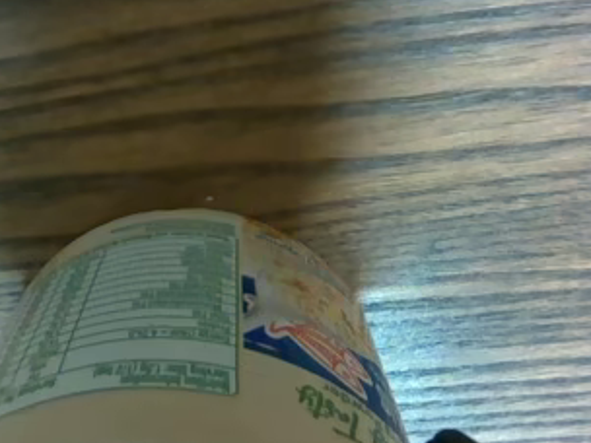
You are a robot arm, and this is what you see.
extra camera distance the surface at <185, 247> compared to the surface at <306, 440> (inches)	1
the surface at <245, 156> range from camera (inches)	4
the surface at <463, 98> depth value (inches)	4
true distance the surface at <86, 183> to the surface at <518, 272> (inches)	3
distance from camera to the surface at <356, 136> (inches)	4
